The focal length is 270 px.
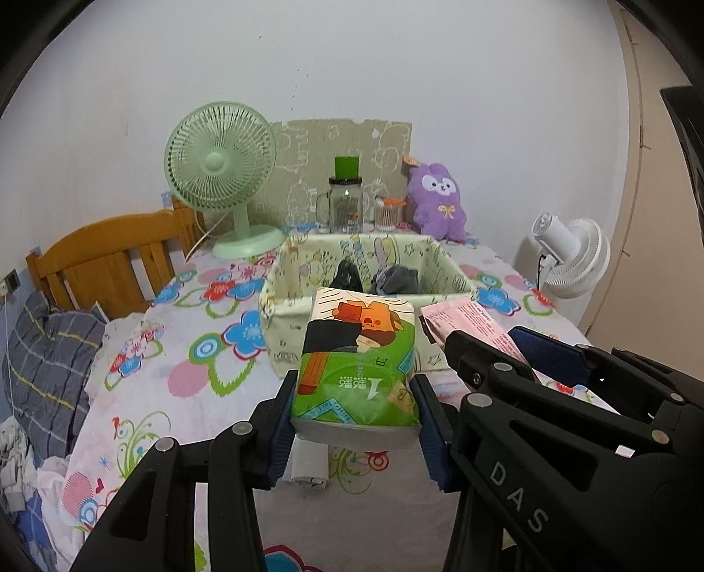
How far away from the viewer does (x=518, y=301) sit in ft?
1.298

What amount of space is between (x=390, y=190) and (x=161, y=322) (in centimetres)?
61.4

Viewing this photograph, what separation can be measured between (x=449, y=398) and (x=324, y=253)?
0.231 meters

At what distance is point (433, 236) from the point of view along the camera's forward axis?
59.5 cm

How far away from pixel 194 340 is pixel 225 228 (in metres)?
0.429

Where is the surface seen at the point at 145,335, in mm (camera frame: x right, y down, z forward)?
(-307, 40, 308)

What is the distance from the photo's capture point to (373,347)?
0.365 ft

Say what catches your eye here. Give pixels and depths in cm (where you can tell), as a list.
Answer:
- green tissue pack (359, 374): 10.1 cm
- purple plush toy (438, 202): 57.9 cm
- glass jar (346, 206)
- green fan (220, 175): 38.8 cm

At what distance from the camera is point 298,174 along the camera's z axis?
61.5 centimetres

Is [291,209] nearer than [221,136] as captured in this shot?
No

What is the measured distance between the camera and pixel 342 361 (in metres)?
0.105

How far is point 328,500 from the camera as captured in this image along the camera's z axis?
0.169m

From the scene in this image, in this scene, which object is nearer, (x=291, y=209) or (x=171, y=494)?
(x=171, y=494)

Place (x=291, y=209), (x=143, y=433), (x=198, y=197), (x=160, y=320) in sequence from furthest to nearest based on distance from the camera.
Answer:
(x=291, y=209) → (x=198, y=197) → (x=160, y=320) → (x=143, y=433)

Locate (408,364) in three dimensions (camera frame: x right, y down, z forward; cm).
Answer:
(2.2, 2.3, 10.9)

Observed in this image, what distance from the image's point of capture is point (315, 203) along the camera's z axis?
2.186 feet

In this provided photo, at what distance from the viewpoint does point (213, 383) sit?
0.851 feet

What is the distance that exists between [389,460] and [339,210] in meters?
0.483
